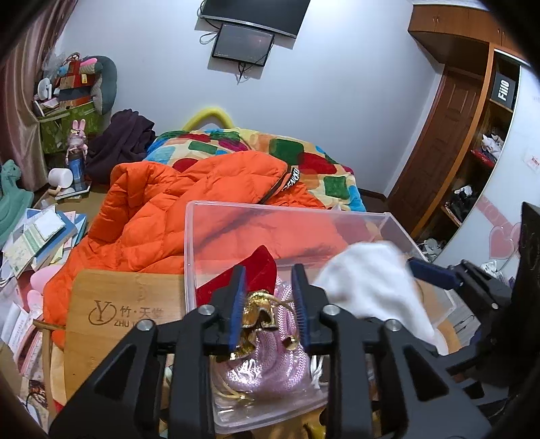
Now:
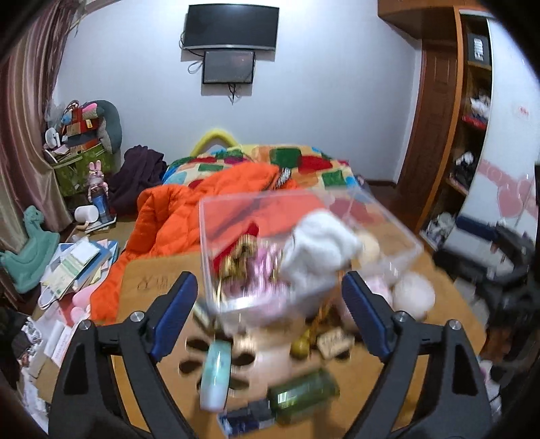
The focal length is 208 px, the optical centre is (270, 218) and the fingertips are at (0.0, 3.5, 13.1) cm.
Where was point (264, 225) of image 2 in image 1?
[267, 240]
